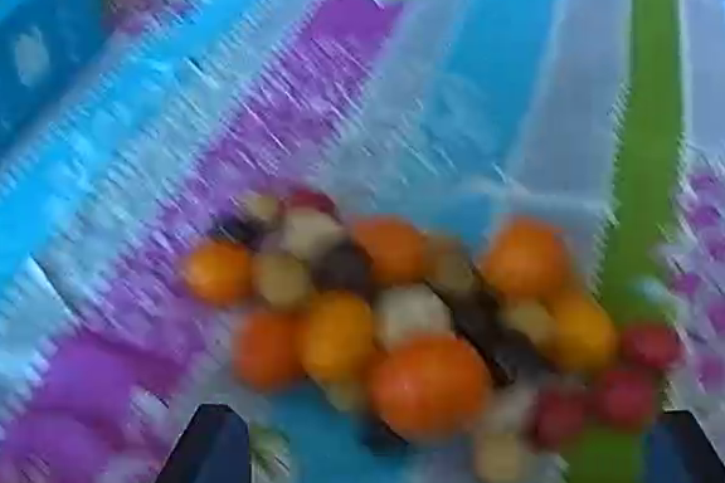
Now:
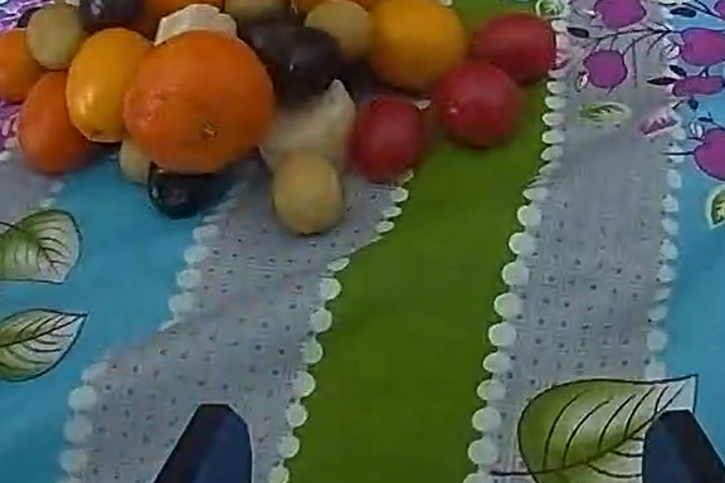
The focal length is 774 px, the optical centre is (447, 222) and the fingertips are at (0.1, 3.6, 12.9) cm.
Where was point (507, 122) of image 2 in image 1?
[641, 415]
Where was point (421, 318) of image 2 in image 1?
out of view
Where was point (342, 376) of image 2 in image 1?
out of view
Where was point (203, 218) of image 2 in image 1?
[406, 461]
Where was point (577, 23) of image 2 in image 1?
[693, 328]
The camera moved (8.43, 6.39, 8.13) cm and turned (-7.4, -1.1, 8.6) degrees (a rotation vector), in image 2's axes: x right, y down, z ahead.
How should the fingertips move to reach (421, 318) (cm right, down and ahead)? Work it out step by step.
Same point in image 1: out of view, so can't triangulate
Depth ≈ 21.2 cm
Right of the camera = (x - centre x) · depth / focal length = (421 - 447) · 21.2 / 774 = -0.7 cm
Down from the camera = (y - centre y) · depth / focal length = (318 - 222) · 21.2 / 774 = 2.6 cm
From the fingertips = (right, down, depth) - fingertips = (-0.7, 2.6, 21.2) - (0.1, 3.6, 12.9) = (-0.8, -1.0, 8.3) cm
If I closed now, would that point be between the fingertips? no
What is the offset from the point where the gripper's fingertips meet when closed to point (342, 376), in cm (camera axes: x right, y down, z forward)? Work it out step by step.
Same point in image 1: out of view, so can't triangulate
Depth ≈ 20.3 cm
Right of the camera = (x - centre x) · depth / focal length = (342 - 447) · 20.3 / 774 = -2.8 cm
Down from the camera = (y - centre y) · depth / focal length = (376 - 222) · 20.3 / 774 = 4.0 cm
From the fingertips = (right, down, depth) - fingertips = (-2.8, 4.0, 20.3) - (0.1, 3.6, 12.9) = (-2.9, 0.4, 7.4) cm
If I closed now, would that point be between the fingertips? no
